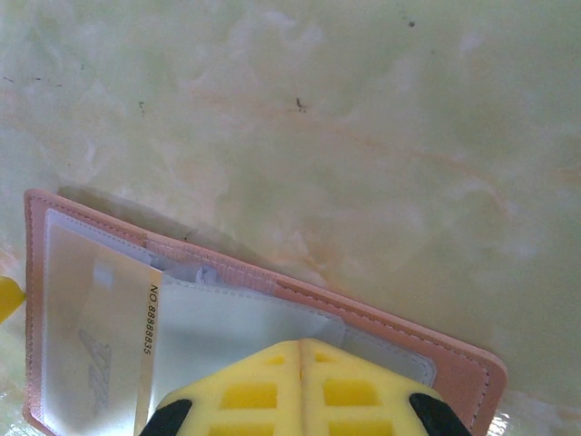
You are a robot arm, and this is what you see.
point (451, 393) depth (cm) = 8.5
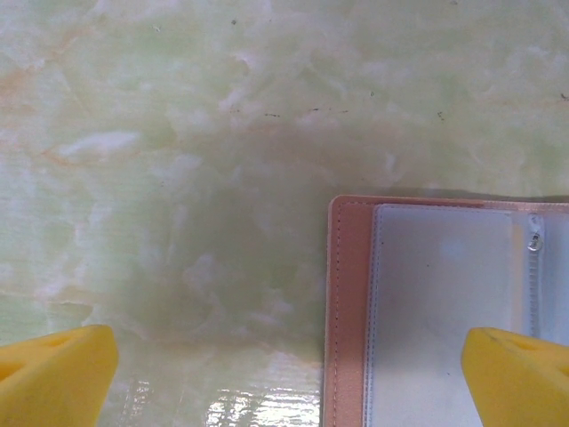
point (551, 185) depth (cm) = 14.1
